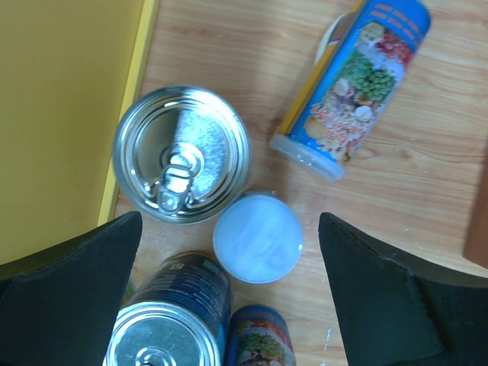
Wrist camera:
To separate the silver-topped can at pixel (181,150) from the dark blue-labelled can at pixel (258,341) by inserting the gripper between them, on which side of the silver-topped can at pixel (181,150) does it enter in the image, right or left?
right
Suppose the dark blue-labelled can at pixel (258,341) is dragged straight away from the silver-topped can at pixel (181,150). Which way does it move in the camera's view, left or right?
right
